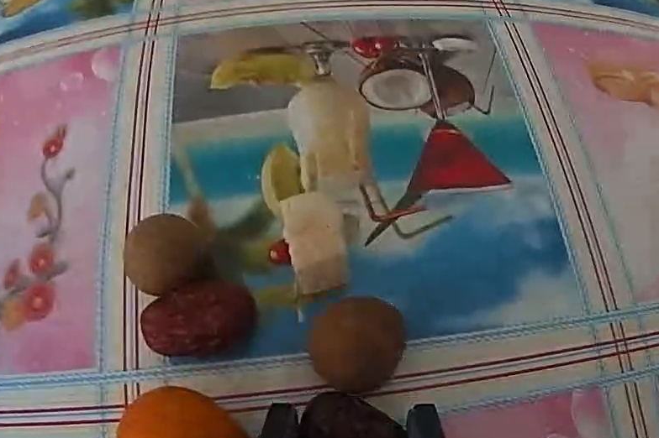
Query: Viewed in portrait after a clockwise quarter-turn, does the dark reddish-brown fruit at pixel 207,316 lie toward the top or bottom?
Result: top
Query: If pixels are streamed from the bottom row upward, does the dark reddish-brown fruit at pixel 207,316 arrive before the orange at pixel 174,437?
Result: no
Query: Which direction of camera yaw, right or left, would take the orange at pixel 174,437 farther from the middle of the image?
Result: right
Query: Would turning the camera left swing it away from or toward the orange at pixel 174,437?
Result: toward
